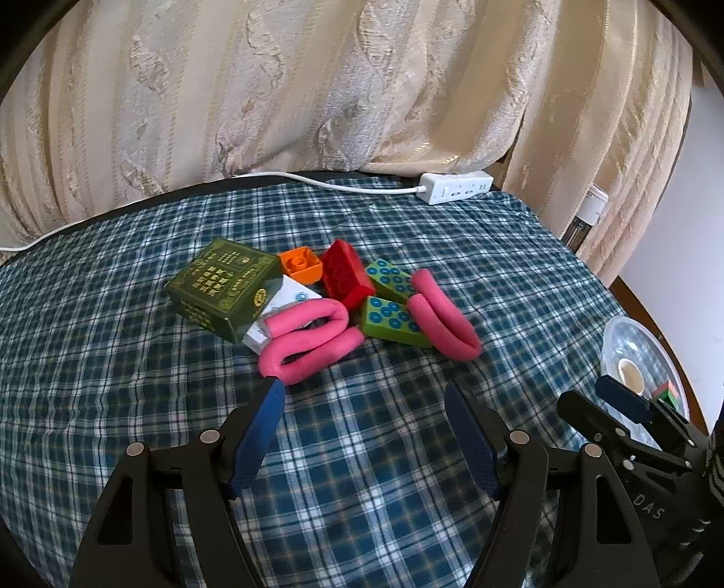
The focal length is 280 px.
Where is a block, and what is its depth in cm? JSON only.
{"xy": [385, 319], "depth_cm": 20.8}
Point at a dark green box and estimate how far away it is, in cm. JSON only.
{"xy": [230, 282], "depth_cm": 17.1}
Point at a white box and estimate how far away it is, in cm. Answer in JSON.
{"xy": [292, 292], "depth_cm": 21.5}
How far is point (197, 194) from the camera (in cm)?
34.7
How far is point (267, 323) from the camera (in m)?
0.173
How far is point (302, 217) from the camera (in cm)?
32.9
